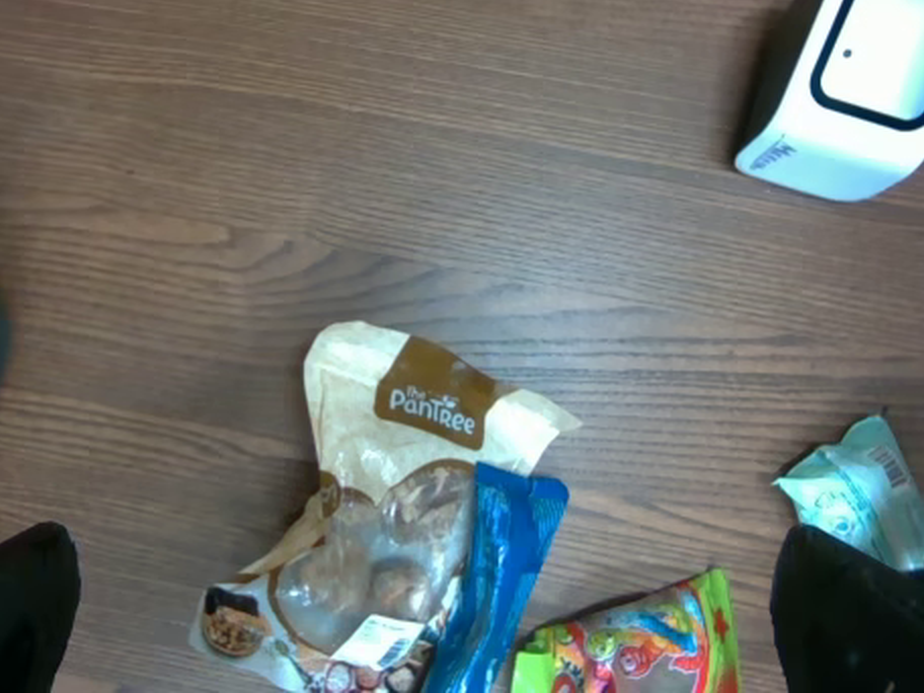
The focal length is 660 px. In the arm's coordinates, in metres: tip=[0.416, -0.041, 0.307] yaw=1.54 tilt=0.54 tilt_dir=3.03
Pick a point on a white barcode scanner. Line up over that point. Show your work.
White barcode scanner: pixel (884, 27)
Going straight down, the gripper lands at: (388, 434)
Error right in the image ≈ 0.264 m
Error up in the image ≈ 0.222 m
Image right, in the arm's axes = (cos(yaw), sin(yaw)) = (cos(1.54), sin(1.54)) = (0.031, 1.000)
Image up, in the arm's axes = (-sin(yaw), cos(yaw)) = (-1.000, 0.031)
Move = error right × image right + error up × image up = 0.264 × (0.031, 1.000) + 0.222 × (-1.000, 0.031) = (-0.214, 0.271) m
New position = tip + move = (0.416, -0.041) + (-0.214, 0.271) = (0.202, 0.230) m
Distance to move = √((-0.214)² + 0.271²) = 0.345 m
Lined up already (within 0.02 m)? 0.345 ≥ 0.02, so no
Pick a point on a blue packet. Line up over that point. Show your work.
Blue packet: pixel (519, 501)
Going straight down, the gripper lands at: (388, 434)
Error right in the image ≈ 0.076 m
Error up in the image ≈ -0.040 m
Image right, in the arm's axes = (cos(yaw), sin(yaw)) = (cos(1.54), sin(1.54)) = (0.031, 1.000)
Image up, in the arm's axes = (-sin(yaw), cos(yaw)) = (-1.000, 0.031)
Move = error right × image right + error up × image up = 0.076 × (0.031, 1.000) + (-0.040) × (-1.000, 0.031) = (0.042, 0.075) m
New position = tip + move = (0.416, -0.041) + (0.042, 0.075) = (0.458, 0.034) m
Distance to move = √(0.042² + 0.075²) = 0.086 m
Lined up already (within 0.02 m)? 0.086 ≥ 0.02, so no
